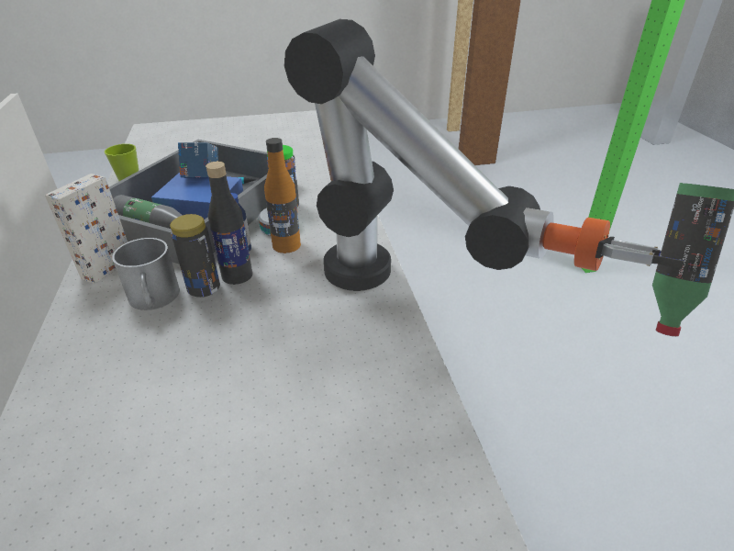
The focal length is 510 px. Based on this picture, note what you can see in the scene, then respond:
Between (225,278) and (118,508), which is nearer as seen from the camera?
(118,508)

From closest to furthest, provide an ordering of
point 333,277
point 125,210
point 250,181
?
point 333,277
point 125,210
point 250,181

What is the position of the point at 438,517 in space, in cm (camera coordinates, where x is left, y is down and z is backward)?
(-8.4, 28.7, -60.0)

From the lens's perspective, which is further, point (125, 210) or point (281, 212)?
point (125, 210)

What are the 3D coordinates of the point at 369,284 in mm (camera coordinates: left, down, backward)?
(-4, 16, -938)

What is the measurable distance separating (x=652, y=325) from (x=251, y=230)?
1715 millimetres

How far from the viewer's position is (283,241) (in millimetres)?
1031

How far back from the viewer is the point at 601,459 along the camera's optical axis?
1.562 meters

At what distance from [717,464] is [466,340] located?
874 mm

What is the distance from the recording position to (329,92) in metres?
0.746

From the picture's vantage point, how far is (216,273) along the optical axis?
929mm

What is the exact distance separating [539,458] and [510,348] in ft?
1.567

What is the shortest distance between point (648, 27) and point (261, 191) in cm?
152.8

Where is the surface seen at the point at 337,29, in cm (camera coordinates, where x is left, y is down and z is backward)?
(4.4, -35.8, -73.8)

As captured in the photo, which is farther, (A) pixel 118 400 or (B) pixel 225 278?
(B) pixel 225 278

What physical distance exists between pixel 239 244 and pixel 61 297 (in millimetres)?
347

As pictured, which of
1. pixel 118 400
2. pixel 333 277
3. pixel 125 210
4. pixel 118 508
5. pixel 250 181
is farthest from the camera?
pixel 250 181

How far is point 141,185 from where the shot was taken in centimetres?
120.4

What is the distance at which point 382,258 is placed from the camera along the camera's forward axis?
0.970 meters

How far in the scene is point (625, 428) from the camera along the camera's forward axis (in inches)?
65.06

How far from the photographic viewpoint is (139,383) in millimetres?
770

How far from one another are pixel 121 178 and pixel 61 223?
43.9 cm

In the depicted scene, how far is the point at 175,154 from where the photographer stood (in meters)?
1.279
